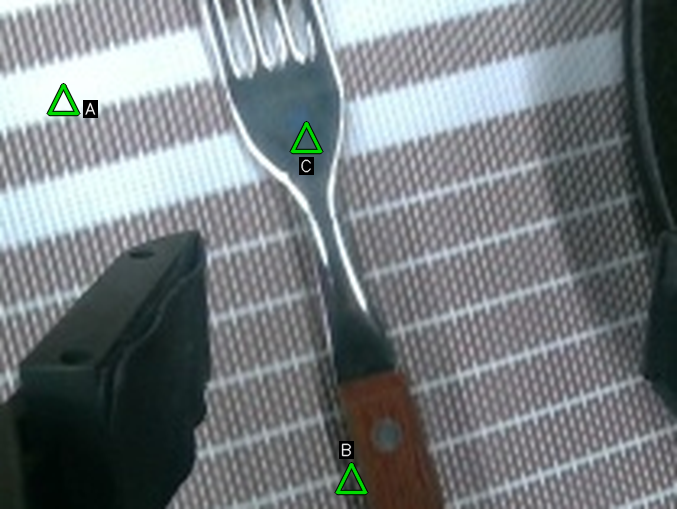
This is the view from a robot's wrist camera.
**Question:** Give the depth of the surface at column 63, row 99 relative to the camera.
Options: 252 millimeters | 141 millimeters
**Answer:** 141 millimeters

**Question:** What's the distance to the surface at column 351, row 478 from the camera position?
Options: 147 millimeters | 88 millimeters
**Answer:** 147 millimeters

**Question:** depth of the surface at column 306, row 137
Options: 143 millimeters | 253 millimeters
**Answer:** 143 millimeters

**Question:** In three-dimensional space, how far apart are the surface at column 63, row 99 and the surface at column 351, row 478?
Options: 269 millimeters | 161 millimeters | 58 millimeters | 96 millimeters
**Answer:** 96 millimeters

